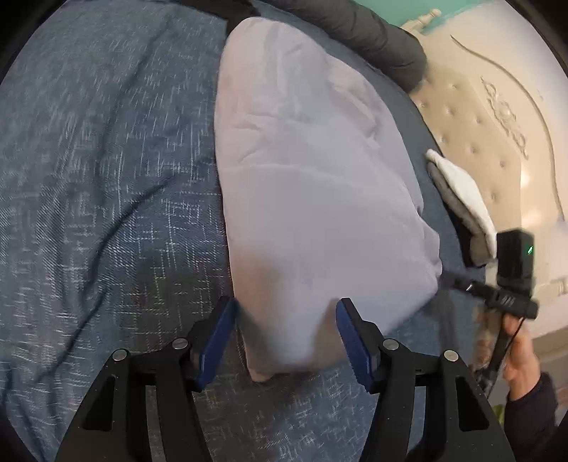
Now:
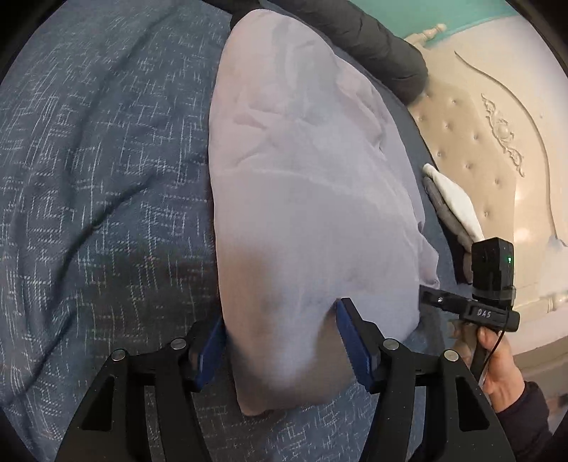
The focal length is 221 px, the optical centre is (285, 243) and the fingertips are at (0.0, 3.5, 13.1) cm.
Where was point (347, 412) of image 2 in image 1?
[351, 385]
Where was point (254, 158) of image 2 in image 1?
[254, 156]
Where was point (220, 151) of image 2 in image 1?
[225, 153]
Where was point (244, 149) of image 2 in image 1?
[245, 148]
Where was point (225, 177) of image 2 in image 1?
[231, 174]
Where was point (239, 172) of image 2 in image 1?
[242, 169]
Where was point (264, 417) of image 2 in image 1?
[272, 383]
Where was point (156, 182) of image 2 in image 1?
[172, 182]
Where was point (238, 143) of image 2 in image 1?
[239, 144]
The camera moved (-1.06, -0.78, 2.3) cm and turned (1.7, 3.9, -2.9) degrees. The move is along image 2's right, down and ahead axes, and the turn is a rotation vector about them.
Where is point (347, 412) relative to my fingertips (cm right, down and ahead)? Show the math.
Same point in image 1: (351, 385)
Lens distortion: too large to triangulate
Depth ≈ 14.9 cm
Right of the camera ≈ 5.5 cm
Down from the camera ≈ 15.1 cm
Offset = (right, down, depth) - fingertips = (5.5, 15.1, 14.9) - (0.0, 3.5, 13.1) = (5.5, 11.6, 1.8) cm
Would closing now pinch that exact spot? no
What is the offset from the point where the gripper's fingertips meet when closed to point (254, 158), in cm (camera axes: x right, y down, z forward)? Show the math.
Same point in image 1: (254, 156)
Lens distortion: small
Without the rotation = (254, 156) rotated by (-1.7, -3.9, 2.9) degrees = (243, 161)
Shift in x = 243 - 254 = -11 px
Pixels from centre = 243 - 285 = -42 px
Depth = (focal length · move right - pixels from centre · move ahead) / shift = (221 · (-1.06) - (-42) · 2.3) / (-11) = (-234.26 - (-96.6)) / (-11) = -137.66 / (-11) = 12.5 cm
Right of the camera ≈ -1.9 cm
Down from the camera ≈ -5.1 cm
Offset = (right, down, depth) - fingertips = (-1.9, -5.1, 12.5) - (0.0, 3.5, 13.1) = (-1.9, -8.6, -0.6) cm
Would closing now pinch that exact spot? no
